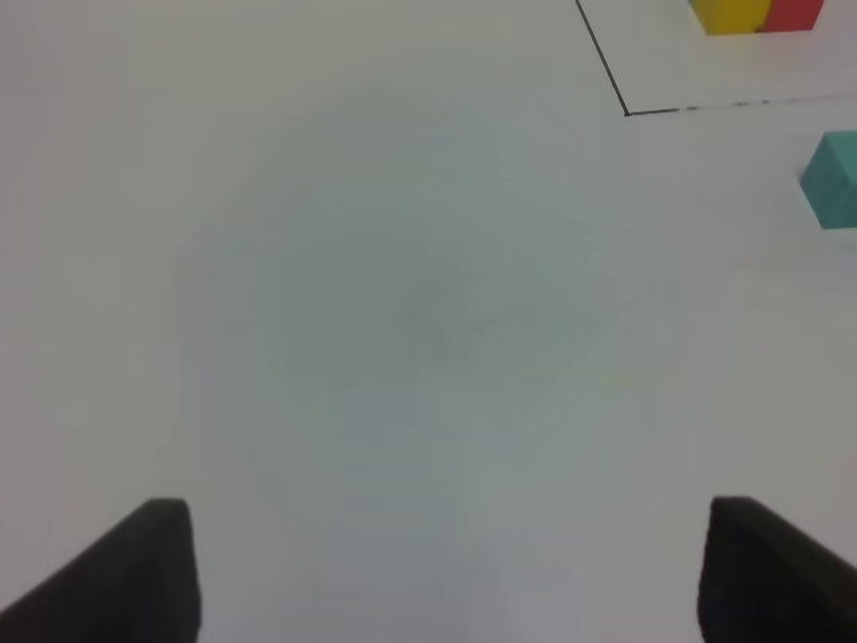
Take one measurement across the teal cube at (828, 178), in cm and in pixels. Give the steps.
Physical size ≈ 5.4 cm
Endpoints: (828, 133), (828, 228)
Apparent size = 228 - 133 = 95 px
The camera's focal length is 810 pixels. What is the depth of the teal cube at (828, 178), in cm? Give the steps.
Distance from the camera = focal length * physical size / apparent size = 810 * 5.4 / 95 = 46.0 cm
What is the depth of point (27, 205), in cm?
46.2
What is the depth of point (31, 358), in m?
0.399
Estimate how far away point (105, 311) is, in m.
0.419
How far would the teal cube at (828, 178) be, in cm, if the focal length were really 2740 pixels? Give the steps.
Distance from the camera = focal length * physical size / apparent size = 2740 * 5.4 / 95 = 155.7 cm
